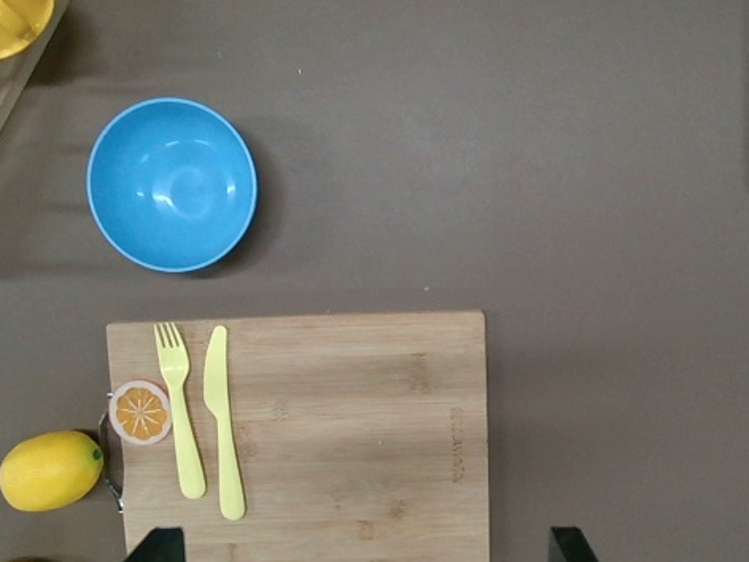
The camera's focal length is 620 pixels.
How wide is the orange located at (139, 405) where the fingers would close on it?
[A] 5.4 centimetres
[B] 3.6 centimetres
Answer: A
